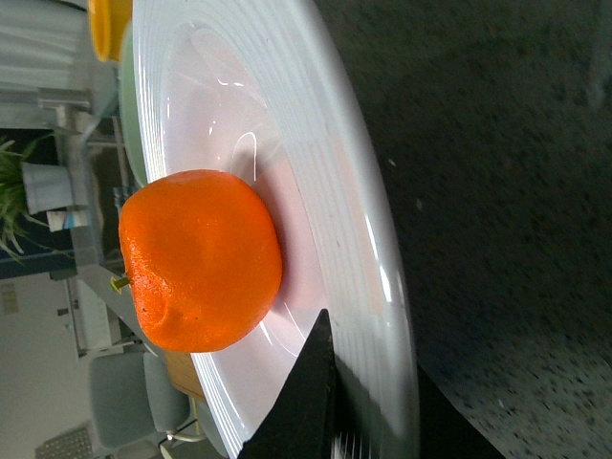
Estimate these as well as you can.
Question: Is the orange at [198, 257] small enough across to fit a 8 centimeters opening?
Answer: Yes.

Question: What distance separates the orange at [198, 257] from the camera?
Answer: The depth is 12.8 centimeters.

